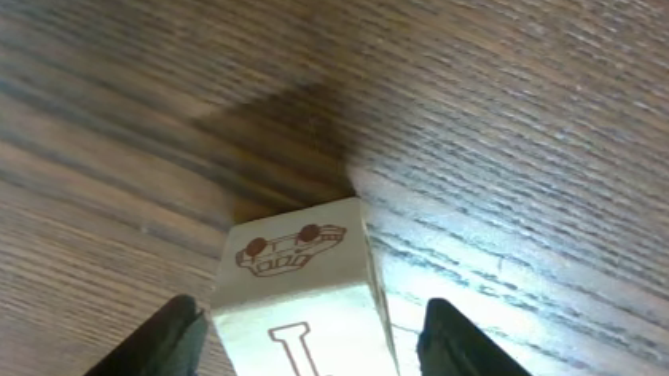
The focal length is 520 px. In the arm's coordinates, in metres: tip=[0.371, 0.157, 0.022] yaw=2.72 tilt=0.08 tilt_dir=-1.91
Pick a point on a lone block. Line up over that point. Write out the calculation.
Lone block: pixel (300, 316)
Spot straight below the gripper: (306, 323)
Offset right in the image ~ -0.002 m
Offset up in the image ~ 0.004 m
Image right, in the arm's axes = (cos(yaw), sin(yaw)) = (cos(2.72), sin(2.72)) = (-0.912, 0.409)
Image up, in the arm's axes = (-sin(yaw), cos(yaw)) = (-0.409, -0.912)
Move = offset right * image right + offset up * image up = -0.002 * (-0.912, 0.409) + 0.004 * (-0.409, -0.912) = (0.000, -0.004) m
Goal = tip + move = (0.371, 0.157) + (0.000, -0.004) = (0.371, 0.153) m
Length of the move = sqrt(0.000**2 + (-0.004)**2) = 0.004 m
Lined up before moving (within 0.02 m)? 0.004 < 0.02, so yes
